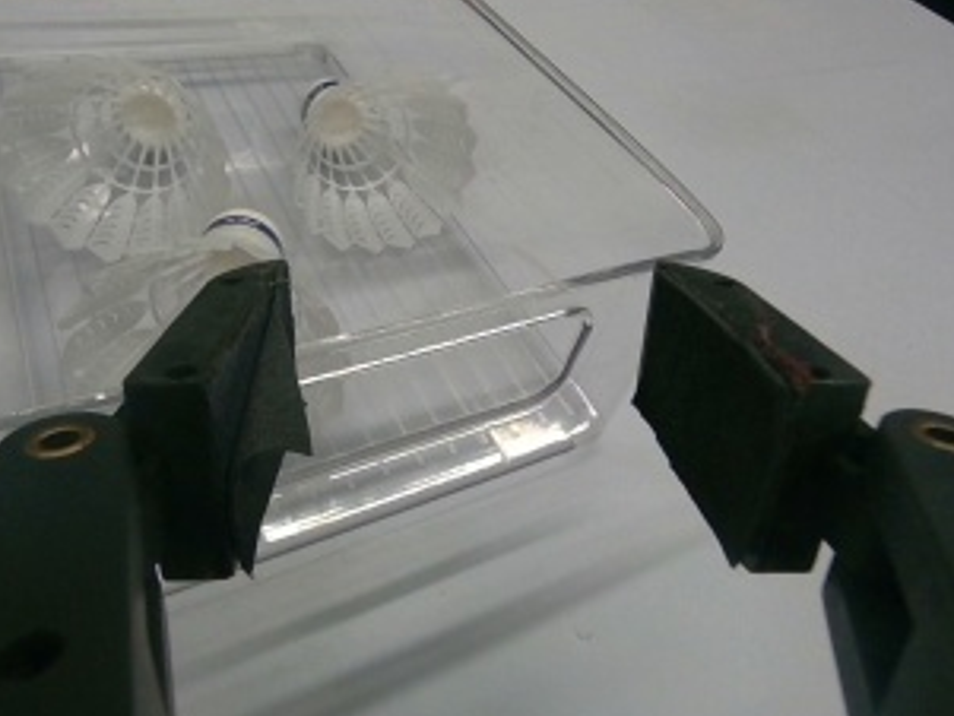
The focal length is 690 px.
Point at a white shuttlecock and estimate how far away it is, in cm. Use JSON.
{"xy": [388, 137], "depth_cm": 25.0}
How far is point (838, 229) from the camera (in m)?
0.318
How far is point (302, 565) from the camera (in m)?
0.168
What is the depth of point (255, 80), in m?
0.314
